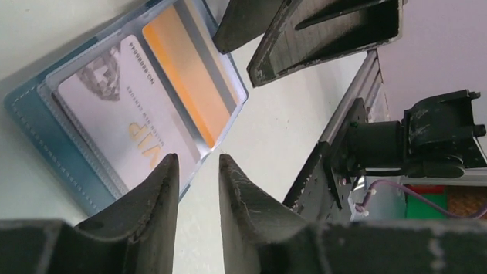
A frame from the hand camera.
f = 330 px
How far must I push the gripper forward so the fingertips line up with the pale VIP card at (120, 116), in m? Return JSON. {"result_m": 0.025}
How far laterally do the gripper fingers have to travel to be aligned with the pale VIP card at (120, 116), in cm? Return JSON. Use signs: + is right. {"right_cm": -3.9}
